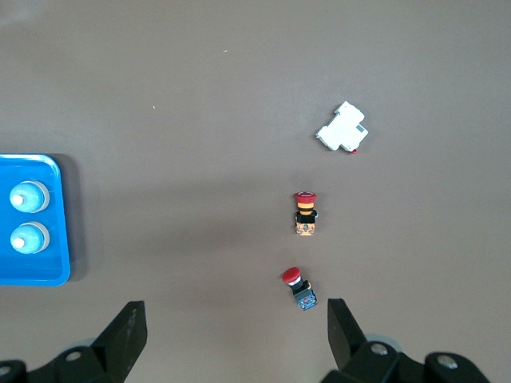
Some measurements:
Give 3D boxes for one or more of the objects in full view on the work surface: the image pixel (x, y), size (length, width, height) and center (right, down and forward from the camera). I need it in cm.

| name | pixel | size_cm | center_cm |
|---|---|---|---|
| small toy figurine | [306, 216] | [7.9, 3.7, 3.0] | [9.4, 4.0, 57.8] |
| small toy figurine | [302, 291] | [8.2, 3.8, 3.3] | [8.8, 18.6, 60.1] |

